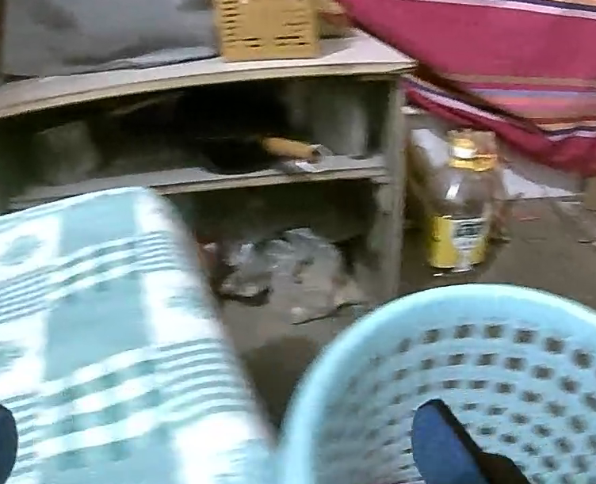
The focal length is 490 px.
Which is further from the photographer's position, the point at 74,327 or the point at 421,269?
the point at 421,269

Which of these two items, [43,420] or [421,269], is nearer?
[43,420]

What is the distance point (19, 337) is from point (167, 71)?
53.2 cm

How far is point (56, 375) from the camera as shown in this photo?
276mm

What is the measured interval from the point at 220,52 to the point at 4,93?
41.6cm

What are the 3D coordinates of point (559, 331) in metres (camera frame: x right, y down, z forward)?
(0.180, 0.057, 0.294)

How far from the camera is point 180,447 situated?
0.231 metres

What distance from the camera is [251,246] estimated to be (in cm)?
97.1

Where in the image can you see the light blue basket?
(527, 375)

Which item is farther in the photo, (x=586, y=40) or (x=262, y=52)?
(x=586, y=40)

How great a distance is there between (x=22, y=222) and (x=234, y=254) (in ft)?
1.815

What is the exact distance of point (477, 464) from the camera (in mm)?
83

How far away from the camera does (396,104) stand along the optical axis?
74.5 centimetres

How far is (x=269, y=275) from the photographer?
0.991 m

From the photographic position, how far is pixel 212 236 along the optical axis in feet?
3.356

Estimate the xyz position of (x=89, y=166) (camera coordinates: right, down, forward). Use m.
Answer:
(-0.389, -0.147, 0.857)

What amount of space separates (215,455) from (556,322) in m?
0.232

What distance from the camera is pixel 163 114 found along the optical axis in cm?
100.9
